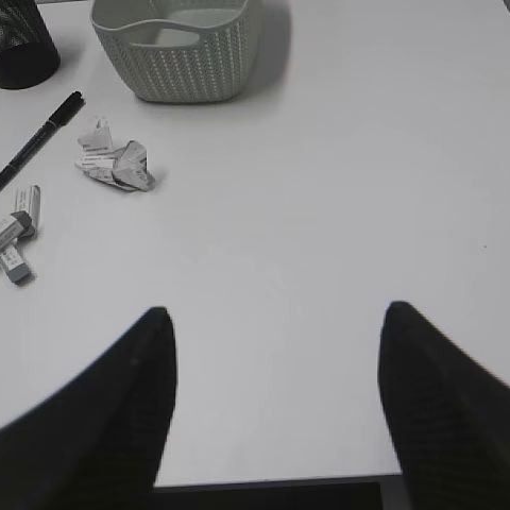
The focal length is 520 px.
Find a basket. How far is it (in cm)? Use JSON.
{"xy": [174, 50], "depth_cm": 47.1}
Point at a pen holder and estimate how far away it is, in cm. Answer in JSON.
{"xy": [7, 36], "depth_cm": 53.1}
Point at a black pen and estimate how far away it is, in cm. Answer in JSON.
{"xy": [73, 103], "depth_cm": 54.1}
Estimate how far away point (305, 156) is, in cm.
47.9
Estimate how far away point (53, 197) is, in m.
0.47
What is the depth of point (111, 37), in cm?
46.9
